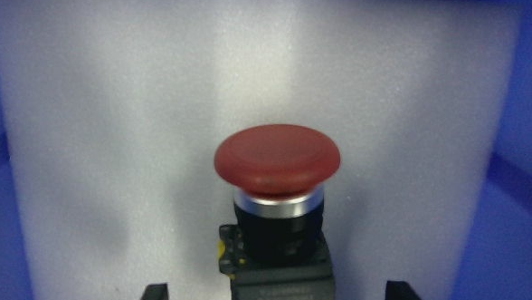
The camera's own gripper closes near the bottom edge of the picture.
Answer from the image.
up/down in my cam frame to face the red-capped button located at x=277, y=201 up
